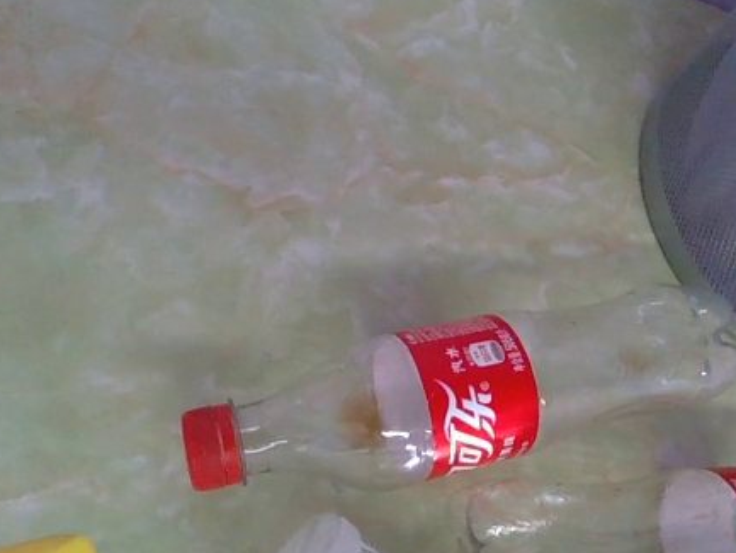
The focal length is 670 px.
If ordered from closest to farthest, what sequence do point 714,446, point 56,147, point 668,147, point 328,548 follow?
point 328,548 → point 56,147 → point 714,446 → point 668,147

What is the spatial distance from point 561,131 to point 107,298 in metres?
0.250

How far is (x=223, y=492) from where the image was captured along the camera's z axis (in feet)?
0.883

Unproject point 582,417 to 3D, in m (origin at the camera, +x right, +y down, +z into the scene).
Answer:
(0.088, 0.058, 0.265)

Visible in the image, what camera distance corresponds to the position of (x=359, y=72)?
352 millimetres

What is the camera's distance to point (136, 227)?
0.298 meters

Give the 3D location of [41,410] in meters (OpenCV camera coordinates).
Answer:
(-0.126, 0.052, 0.264)

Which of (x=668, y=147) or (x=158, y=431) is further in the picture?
(x=668, y=147)

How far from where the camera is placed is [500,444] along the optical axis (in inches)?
9.85

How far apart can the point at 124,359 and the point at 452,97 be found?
0.692 feet

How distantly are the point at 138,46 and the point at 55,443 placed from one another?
0.600 feet

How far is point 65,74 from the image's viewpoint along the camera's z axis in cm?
31.3

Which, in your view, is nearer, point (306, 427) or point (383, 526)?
point (306, 427)

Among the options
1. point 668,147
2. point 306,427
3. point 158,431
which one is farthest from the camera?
point 668,147

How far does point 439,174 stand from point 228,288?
0.122m

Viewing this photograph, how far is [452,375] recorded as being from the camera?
0.243 metres

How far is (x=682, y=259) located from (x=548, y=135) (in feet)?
0.328

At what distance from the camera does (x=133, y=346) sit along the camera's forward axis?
0.921 ft

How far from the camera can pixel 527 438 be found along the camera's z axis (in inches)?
9.99

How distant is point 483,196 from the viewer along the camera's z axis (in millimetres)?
346

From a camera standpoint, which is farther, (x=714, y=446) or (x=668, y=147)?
(x=668, y=147)

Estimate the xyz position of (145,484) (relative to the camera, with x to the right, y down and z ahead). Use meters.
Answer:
(-0.087, 0.081, 0.264)

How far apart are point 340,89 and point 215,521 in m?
0.213
